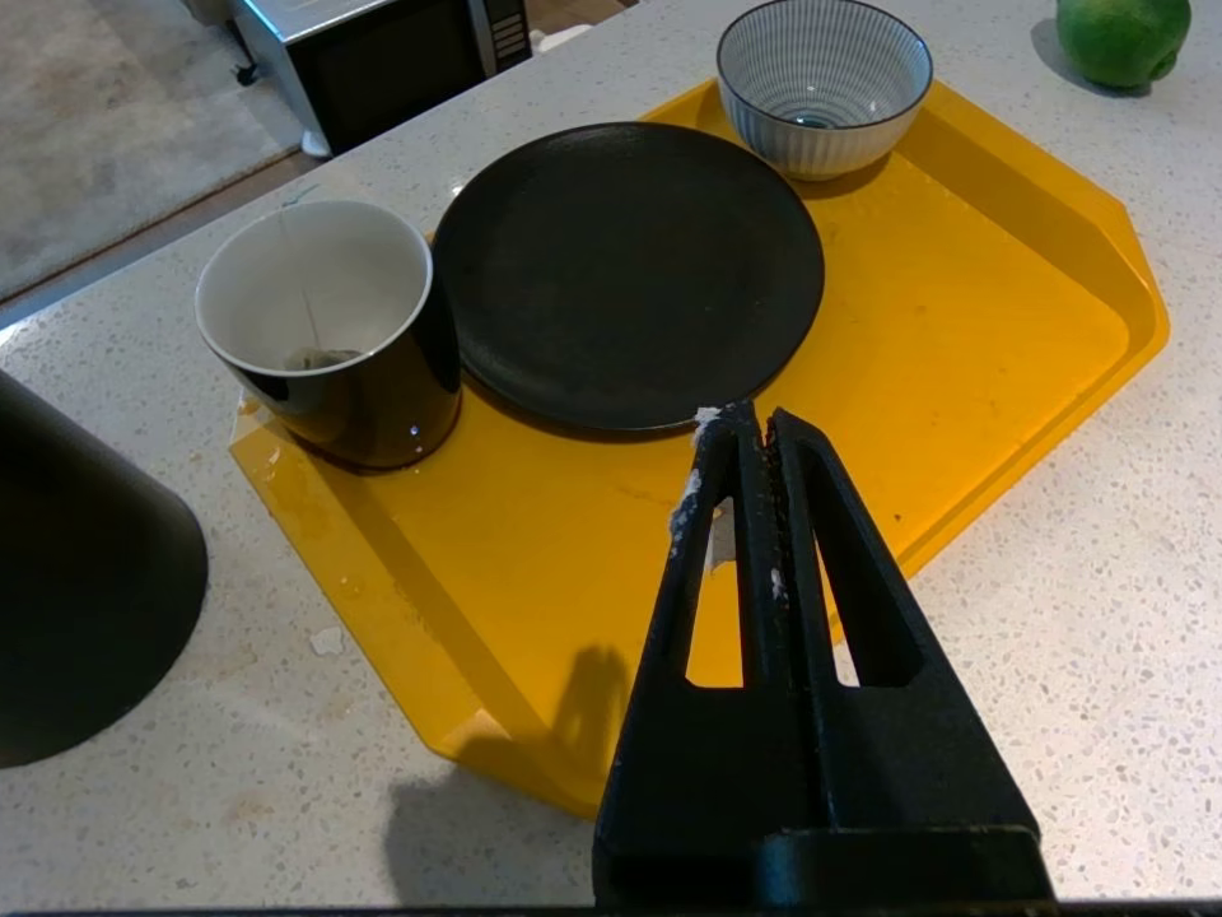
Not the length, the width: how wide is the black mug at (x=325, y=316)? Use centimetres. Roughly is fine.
about 11 centimetres
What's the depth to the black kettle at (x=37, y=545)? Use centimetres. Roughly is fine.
about 28 centimetres
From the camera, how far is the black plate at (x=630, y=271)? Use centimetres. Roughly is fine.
about 44 centimetres
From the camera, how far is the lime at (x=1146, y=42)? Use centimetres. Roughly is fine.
about 50 centimetres
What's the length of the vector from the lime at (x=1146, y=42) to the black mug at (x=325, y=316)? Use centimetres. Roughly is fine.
about 50 centimetres
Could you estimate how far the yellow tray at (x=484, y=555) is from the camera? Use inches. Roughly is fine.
about 15 inches
